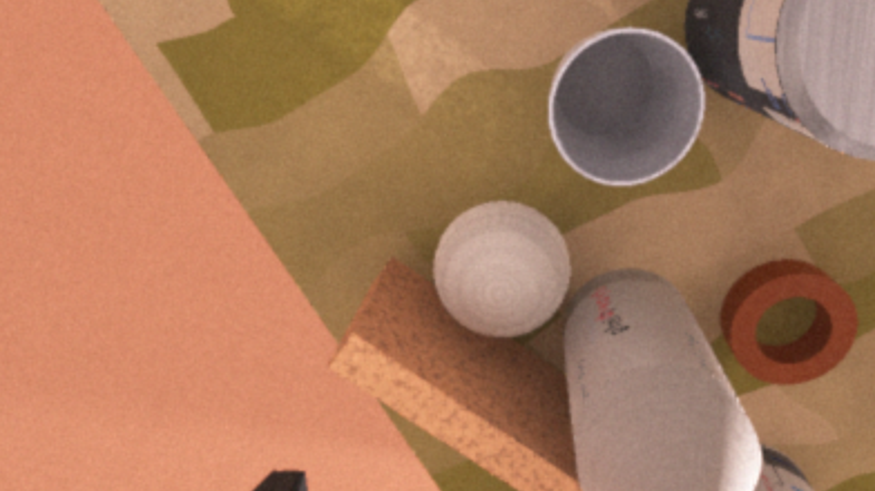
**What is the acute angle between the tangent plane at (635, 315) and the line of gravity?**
0°

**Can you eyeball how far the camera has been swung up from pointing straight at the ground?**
19°

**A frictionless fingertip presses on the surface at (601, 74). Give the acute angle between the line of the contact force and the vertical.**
0°

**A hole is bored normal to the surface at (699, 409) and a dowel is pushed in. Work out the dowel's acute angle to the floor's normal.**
62°

